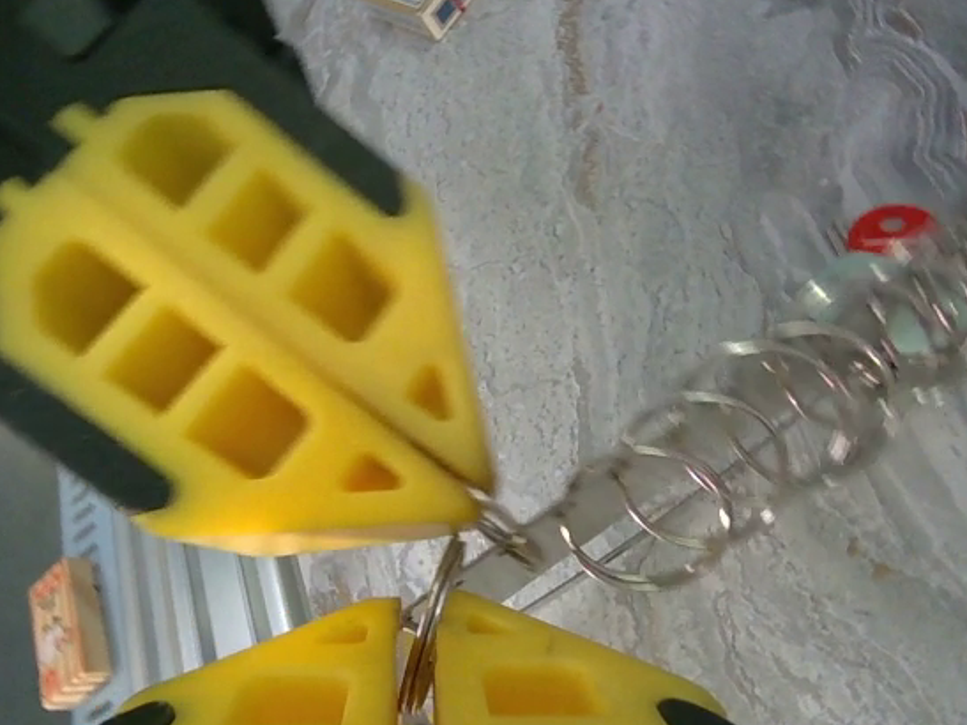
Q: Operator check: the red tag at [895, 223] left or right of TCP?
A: right
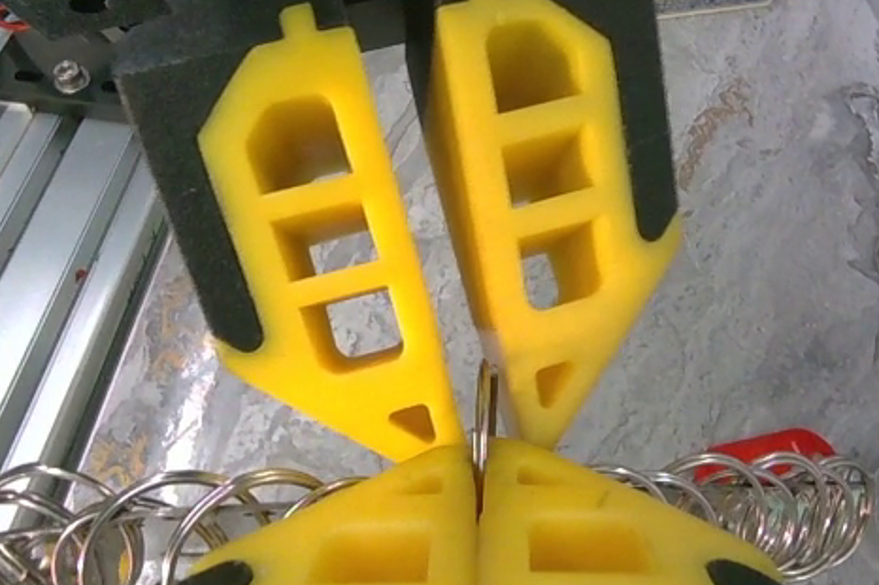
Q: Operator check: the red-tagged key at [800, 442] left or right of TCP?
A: right
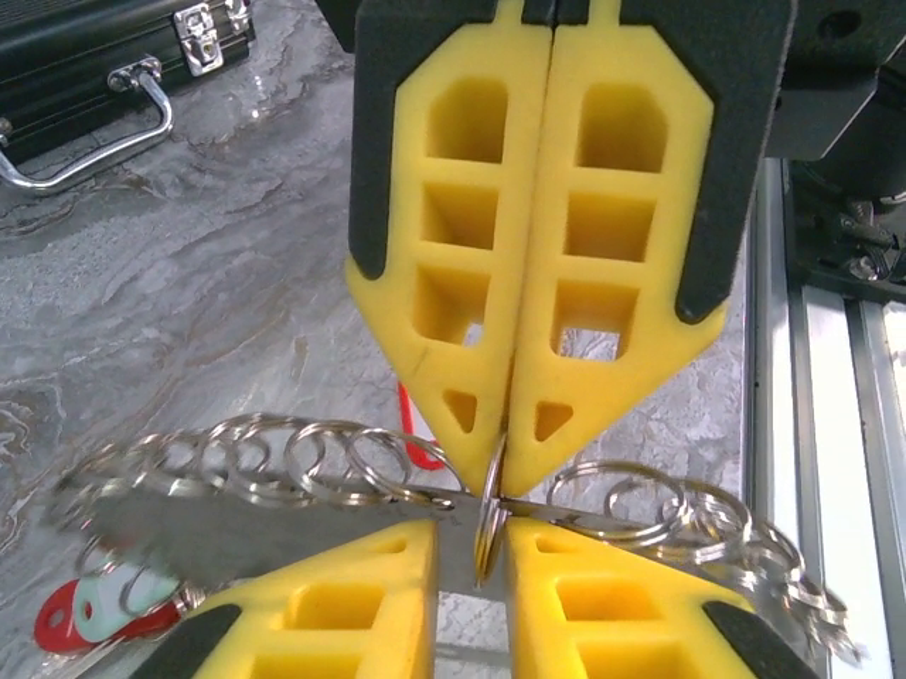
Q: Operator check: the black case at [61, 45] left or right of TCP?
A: left
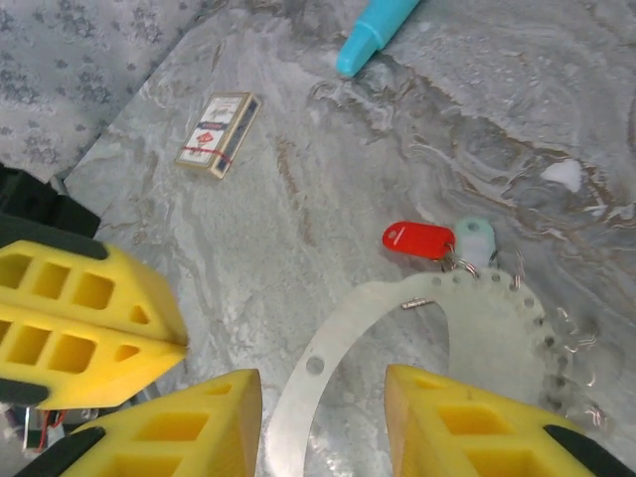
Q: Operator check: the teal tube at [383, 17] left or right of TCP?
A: right
